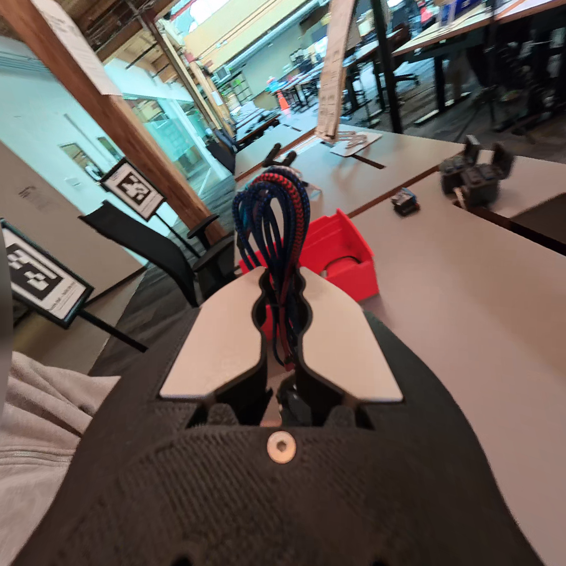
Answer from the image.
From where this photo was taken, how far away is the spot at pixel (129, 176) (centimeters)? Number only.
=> 141.6
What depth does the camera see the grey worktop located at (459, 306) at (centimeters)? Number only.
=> 37.1
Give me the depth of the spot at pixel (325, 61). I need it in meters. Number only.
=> 0.969
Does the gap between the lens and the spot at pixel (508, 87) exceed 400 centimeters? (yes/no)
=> No
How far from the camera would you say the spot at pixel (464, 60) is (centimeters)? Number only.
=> 227.4
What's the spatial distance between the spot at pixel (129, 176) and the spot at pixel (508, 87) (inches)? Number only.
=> 114.1
